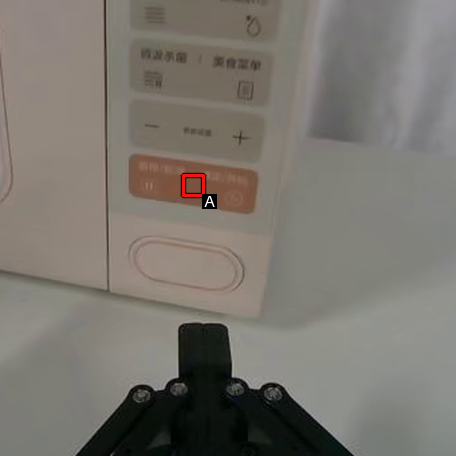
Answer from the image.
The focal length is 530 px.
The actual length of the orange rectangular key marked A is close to 2.3 inches.
